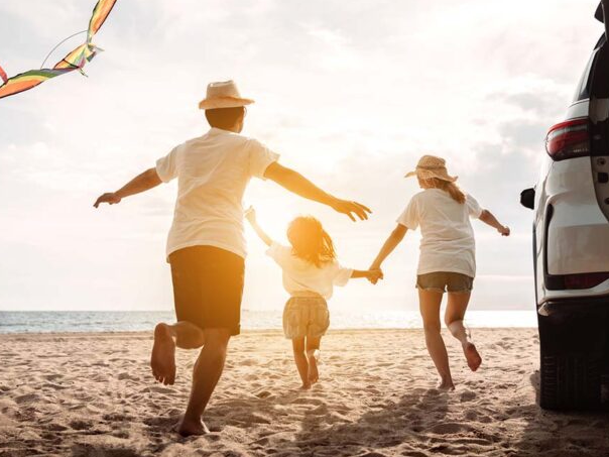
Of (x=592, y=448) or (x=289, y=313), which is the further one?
(x=289, y=313)

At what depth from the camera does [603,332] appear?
11.1 feet

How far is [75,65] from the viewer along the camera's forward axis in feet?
18.8

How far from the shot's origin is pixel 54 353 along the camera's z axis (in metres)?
10.2

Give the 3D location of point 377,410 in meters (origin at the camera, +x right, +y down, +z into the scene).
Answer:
(0.54, 1.34, 4.69)

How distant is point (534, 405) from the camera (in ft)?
15.0

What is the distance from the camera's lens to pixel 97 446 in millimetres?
3627

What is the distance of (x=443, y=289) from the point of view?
555 centimetres

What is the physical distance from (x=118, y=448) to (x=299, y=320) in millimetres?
2443

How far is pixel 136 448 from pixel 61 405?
66.1 inches

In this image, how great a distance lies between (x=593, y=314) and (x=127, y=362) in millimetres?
6697

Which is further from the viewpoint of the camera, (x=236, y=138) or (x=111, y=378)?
(x=111, y=378)

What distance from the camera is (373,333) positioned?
58.3ft

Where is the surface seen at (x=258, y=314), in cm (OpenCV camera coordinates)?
(-535, 1002, 7496)

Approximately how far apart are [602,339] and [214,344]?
7.18 ft

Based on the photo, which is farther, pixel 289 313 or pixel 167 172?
pixel 289 313

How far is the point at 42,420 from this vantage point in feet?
14.4

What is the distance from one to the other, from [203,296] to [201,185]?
666mm

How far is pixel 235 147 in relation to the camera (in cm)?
392

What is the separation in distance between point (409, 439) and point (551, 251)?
1383 millimetres

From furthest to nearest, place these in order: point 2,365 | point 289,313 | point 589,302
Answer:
point 2,365 → point 289,313 → point 589,302

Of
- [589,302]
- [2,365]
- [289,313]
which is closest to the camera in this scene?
[589,302]

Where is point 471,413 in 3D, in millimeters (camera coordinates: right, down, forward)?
(1163, 1286, 4407)
